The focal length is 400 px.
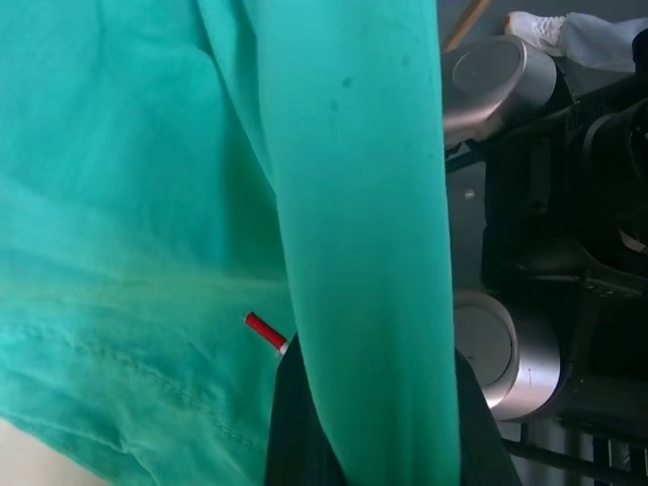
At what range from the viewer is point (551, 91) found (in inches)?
13.17

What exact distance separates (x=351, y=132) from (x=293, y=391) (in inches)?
1.63

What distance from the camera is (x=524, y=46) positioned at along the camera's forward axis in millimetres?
338

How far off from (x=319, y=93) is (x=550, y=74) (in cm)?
35.8

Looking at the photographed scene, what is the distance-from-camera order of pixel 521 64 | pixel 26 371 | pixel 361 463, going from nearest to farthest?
1. pixel 361 463
2. pixel 26 371
3. pixel 521 64

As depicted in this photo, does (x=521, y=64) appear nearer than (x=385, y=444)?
No

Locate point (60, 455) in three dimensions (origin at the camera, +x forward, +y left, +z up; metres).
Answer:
(0.152, 0.101, -0.080)

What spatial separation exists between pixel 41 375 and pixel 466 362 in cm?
15.8

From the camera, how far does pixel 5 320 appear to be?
0.479 feet

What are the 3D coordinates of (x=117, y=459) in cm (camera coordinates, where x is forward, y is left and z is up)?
(14.7, 7.7, -8.0)

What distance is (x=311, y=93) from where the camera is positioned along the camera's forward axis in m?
0.058

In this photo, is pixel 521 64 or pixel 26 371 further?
pixel 521 64

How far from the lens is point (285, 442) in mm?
59

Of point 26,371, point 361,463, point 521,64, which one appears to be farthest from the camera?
point 521,64

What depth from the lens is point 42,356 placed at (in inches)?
5.87

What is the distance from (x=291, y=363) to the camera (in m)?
0.067

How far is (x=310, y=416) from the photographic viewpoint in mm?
60

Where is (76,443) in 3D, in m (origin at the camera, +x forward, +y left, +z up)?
(0.150, 0.094, -0.075)

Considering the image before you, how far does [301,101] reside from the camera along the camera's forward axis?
0.193 ft

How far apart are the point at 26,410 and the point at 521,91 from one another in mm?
385

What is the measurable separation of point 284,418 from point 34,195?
13.0cm

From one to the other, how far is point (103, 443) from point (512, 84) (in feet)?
1.210
